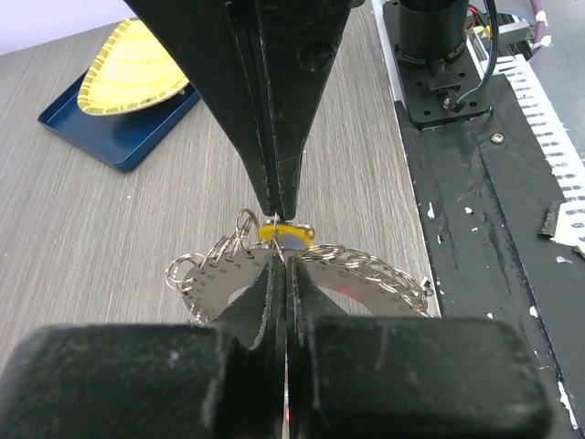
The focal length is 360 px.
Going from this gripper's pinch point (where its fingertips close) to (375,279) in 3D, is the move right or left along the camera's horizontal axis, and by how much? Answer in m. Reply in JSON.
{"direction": "right", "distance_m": 0.042}

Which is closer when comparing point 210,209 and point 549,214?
point 549,214

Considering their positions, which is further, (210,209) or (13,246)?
(13,246)

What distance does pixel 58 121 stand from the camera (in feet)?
1.583

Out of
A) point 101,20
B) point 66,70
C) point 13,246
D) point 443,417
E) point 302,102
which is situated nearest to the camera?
point 443,417

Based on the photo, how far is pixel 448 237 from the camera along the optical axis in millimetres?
277

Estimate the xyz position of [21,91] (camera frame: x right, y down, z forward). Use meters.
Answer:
(-0.426, -0.204, 0.556)

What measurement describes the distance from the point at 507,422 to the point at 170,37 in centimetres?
8.8

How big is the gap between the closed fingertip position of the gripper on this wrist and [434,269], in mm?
162

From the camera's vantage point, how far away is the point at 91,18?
624mm

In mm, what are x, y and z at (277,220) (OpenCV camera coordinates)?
(-7, 0, 155)

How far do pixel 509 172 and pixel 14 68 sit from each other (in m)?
0.751

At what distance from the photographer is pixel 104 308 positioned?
323mm

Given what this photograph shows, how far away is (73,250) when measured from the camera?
368 millimetres

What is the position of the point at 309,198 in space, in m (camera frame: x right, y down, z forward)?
(0.015, -0.020, 0.327)

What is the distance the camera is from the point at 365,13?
43.9 cm

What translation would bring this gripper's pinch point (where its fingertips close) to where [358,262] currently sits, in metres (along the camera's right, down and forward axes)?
(0.033, 0.001, 0.014)

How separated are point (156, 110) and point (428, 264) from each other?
361 millimetres

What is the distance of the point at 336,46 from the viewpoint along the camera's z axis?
8.3 centimetres

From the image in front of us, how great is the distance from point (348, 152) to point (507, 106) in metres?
0.146

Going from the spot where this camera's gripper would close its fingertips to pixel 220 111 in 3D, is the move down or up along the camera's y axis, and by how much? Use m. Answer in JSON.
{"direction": "up", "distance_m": 0.049}

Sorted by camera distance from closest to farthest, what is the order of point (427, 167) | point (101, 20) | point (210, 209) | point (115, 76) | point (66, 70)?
1. point (427, 167)
2. point (210, 209)
3. point (115, 76)
4. point (66, 70)
5. point (101, 20)

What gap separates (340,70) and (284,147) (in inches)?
12.80

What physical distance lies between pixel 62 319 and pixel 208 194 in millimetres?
178

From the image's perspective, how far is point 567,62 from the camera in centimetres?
32.8

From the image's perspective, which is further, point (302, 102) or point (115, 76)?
point (115, 76)

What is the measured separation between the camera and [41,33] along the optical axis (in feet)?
2.121
